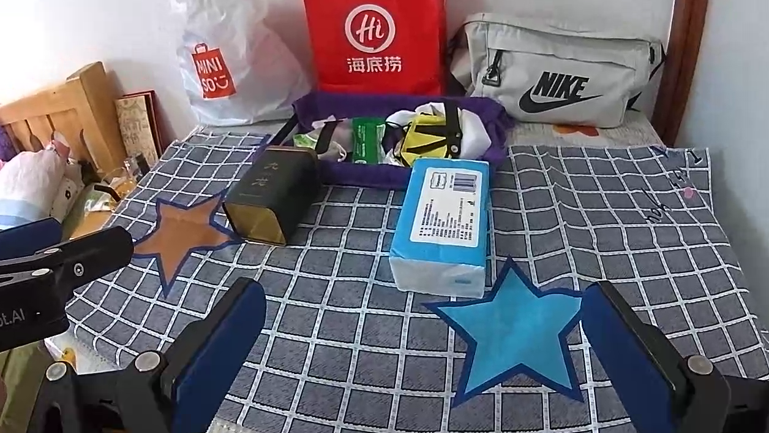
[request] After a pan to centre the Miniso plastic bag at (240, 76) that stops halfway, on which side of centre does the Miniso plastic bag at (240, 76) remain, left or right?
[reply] Left
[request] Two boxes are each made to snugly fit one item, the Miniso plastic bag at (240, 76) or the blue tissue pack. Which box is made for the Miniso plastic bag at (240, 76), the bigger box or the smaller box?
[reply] The bigger box
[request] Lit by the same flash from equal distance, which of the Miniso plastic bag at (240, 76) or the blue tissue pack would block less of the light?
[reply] The blue tissue pack
